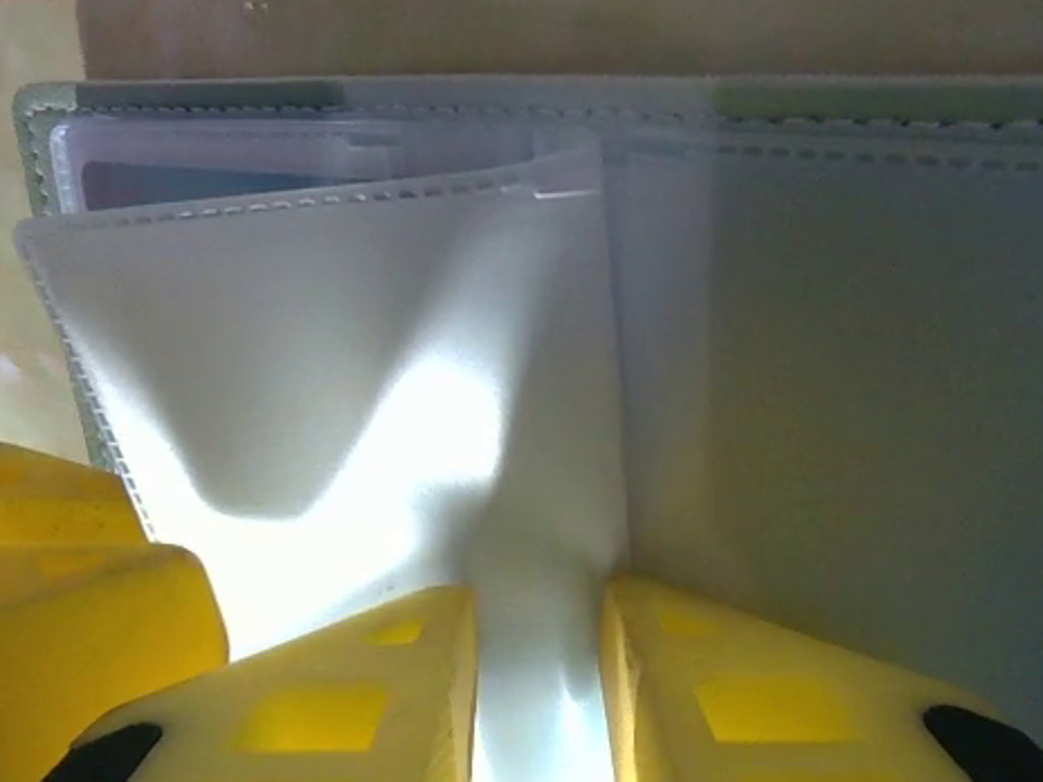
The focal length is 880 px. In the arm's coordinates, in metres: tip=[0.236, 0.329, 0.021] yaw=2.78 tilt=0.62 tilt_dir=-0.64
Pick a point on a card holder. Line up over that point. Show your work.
Card holder: at (924, 416)
Spot straight below the gripper: (550, 617)
Offset right in the image ≈ 0.034 m
Offset up in the image ≈ 0.029 m
Image right, in the arm's axes = (cos(yaw), sin(yaw)) = (cos(2.78), sin(2.78)) = (-0.935, 0.354)
Image up, in the arm's axes = (-sin(yaw), cos(yaw)) = (-0.354, -0.935)
Move = offset right × image right + offset up × image up = 0.034 × (-0.935, 0.354) + 0.029 × (-0.354, -0.935) = (-0.042, -0.015) m
Target = tip + move = (0.236, 0.329) + (-0.042, -0.015) = (0.194, 0.314) m
Length of the move = √((-0.042)² + (-0.015)²) = 0.045 m
Lined up before moving (within 0.02 m)? 0.045 ≥ 0.02, so no
